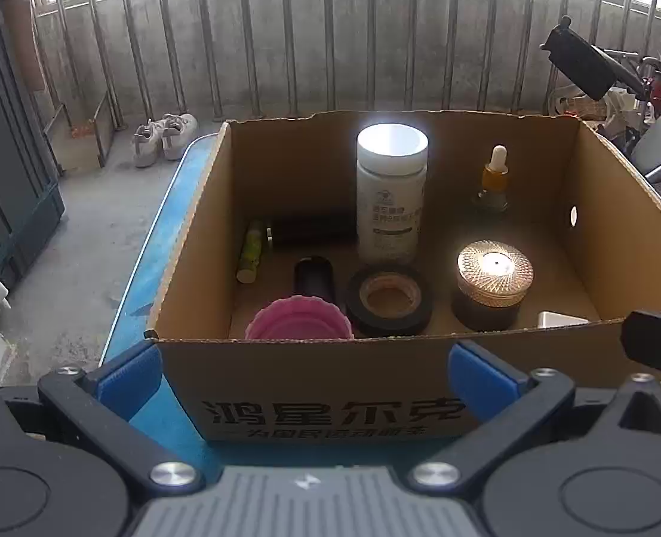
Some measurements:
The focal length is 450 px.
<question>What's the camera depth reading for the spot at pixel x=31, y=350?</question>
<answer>34.4 in</answer>
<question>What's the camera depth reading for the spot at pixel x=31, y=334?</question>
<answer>35.7 in</answer>
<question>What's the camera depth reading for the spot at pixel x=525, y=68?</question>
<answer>59.6 in</answer>
